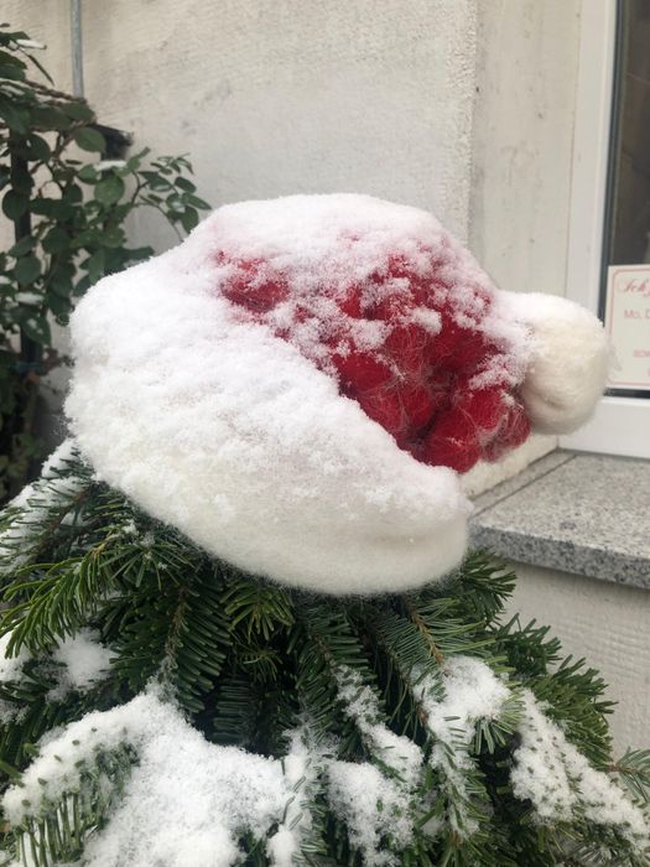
What's the span of the white pom-pom located at (561, 361) along its longest direction?
I'd put the white pom-pom located at (561, 361) at 8.3 cm.
Estimate the actual length of the white fur hat brim located at (251, 444).
Somewhere around 24.1 cm.
Checking: how far is the white pom-pom located at (561, 361) from my camera right now?
57.0 cm from the camera.
